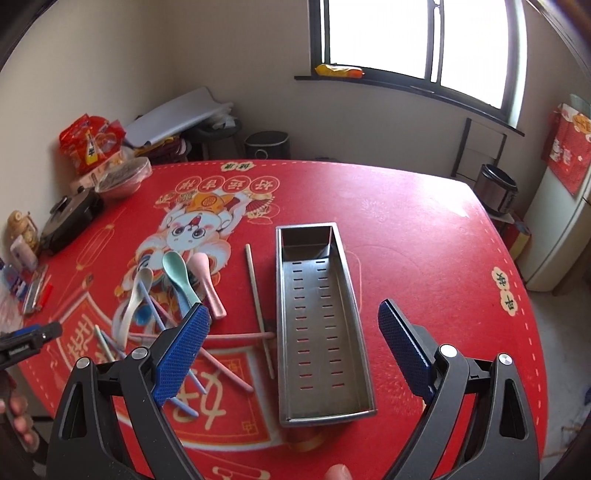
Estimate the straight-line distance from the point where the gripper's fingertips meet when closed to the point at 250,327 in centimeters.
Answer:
18.2

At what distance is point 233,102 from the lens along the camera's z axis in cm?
111.8

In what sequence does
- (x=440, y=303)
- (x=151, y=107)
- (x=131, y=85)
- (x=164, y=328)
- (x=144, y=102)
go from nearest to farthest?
(x=164, y=328)
(x=440, y=303)
(x=131, y=85)
(x=144, y=102)
(x=151, y=107)

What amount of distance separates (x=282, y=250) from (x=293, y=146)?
1.102 meters

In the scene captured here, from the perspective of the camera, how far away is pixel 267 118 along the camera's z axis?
1173 millimetres

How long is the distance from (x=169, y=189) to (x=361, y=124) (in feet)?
3.459

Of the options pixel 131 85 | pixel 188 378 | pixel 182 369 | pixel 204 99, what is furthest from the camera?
pixel 204 99

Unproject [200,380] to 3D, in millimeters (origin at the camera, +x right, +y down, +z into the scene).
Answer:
(-113, 169, 233)

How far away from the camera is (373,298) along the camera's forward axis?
12.14 inches

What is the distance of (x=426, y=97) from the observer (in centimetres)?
89.4

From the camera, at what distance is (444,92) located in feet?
2.973

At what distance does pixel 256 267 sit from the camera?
0.357m

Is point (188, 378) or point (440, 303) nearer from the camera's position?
point (188, 378)

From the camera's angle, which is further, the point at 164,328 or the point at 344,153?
the point at 344,153

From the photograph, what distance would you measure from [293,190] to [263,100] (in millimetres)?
926

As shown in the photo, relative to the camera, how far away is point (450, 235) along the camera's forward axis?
15.33 inches

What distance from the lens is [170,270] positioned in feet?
1.087

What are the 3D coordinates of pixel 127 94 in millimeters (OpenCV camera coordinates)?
(-804, -745, 718)

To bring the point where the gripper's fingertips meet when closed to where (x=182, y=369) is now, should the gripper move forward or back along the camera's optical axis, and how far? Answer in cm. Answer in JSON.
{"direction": "back", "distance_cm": 4.7}

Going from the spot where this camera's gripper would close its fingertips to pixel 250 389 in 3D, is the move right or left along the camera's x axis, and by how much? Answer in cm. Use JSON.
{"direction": "left", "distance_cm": 4.8}

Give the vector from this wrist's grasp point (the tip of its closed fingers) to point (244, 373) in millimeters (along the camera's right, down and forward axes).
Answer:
(-58, 119, 113)

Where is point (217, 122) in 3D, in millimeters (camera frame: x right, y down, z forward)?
(-372, -619, 992)

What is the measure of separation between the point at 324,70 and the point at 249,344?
1.250 meters

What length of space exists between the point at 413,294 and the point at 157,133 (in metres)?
1.109

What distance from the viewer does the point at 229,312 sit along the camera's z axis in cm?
30.3

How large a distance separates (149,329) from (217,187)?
0.375 meters
